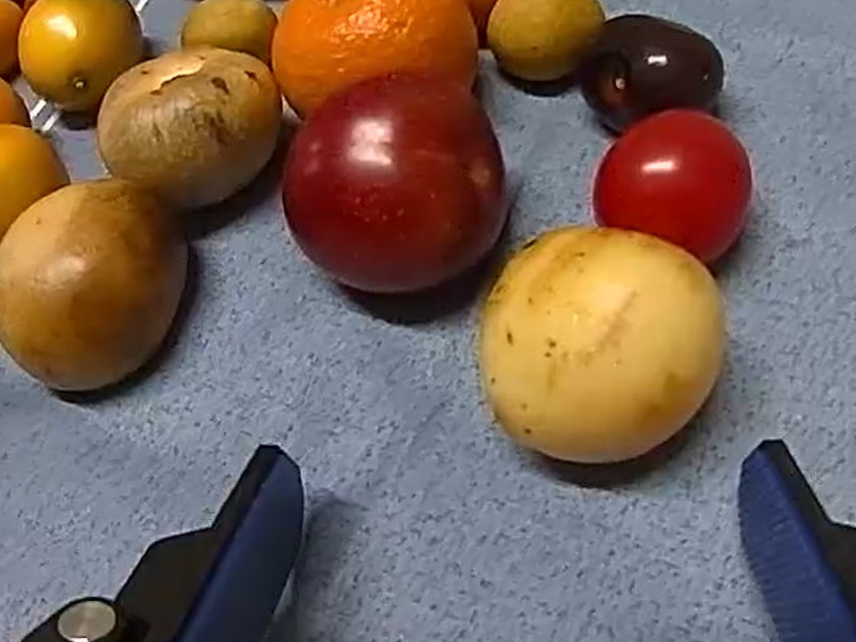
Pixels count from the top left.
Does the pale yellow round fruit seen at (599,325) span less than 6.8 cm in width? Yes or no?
Yes
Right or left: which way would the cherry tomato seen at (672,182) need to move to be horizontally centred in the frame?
Left
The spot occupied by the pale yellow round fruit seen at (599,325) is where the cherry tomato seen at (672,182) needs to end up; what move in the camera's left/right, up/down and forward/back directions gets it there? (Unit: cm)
Left: 1.5 cm / down: 2.2 cm / back: 2.9 cm
